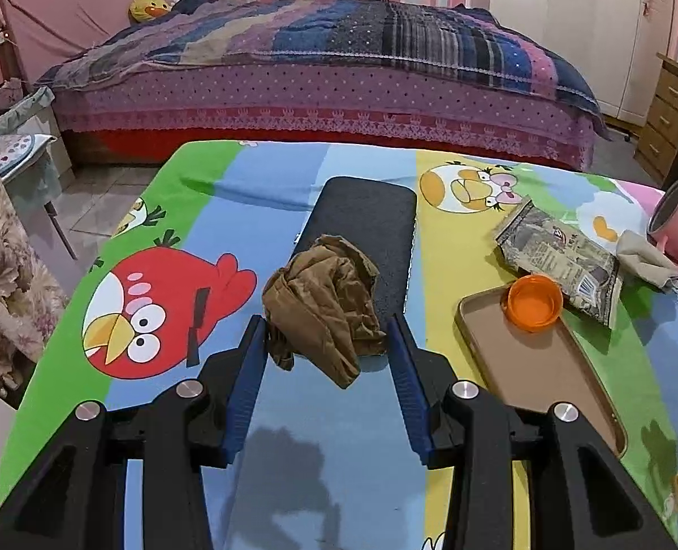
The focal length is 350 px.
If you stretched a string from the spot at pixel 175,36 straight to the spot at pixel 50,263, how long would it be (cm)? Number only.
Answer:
93.0
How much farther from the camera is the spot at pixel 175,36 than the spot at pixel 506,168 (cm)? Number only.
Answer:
64.9
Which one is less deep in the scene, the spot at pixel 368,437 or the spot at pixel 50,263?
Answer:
spot at pixel 368,437
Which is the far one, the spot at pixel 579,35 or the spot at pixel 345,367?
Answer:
spot at pixel 579,35
